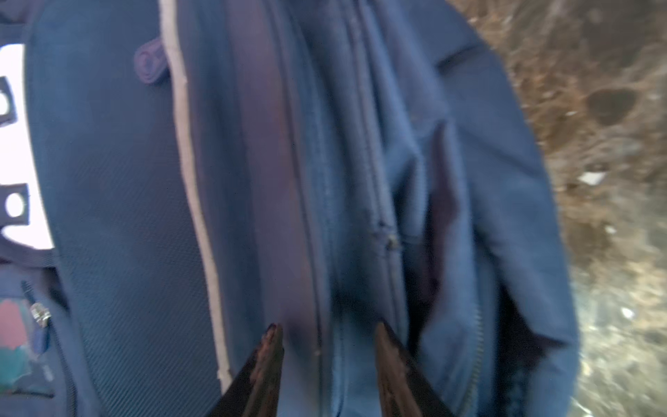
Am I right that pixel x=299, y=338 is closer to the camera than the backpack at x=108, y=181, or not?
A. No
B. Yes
B

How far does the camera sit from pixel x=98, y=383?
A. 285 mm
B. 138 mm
B

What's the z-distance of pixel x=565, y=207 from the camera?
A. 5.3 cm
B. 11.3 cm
B

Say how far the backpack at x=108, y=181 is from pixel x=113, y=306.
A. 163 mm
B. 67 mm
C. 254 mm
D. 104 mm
B

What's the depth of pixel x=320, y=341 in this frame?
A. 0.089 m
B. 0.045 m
A

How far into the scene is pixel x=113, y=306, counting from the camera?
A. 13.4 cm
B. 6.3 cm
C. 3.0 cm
A

